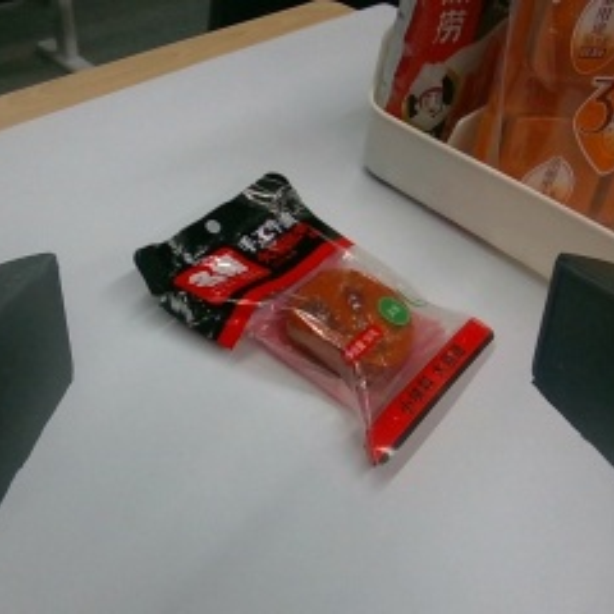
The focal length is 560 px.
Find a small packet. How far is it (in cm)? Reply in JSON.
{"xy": [259, 275], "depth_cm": 28.0}
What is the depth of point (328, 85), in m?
0.464
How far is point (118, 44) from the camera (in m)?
1.912
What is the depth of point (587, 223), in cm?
27.8
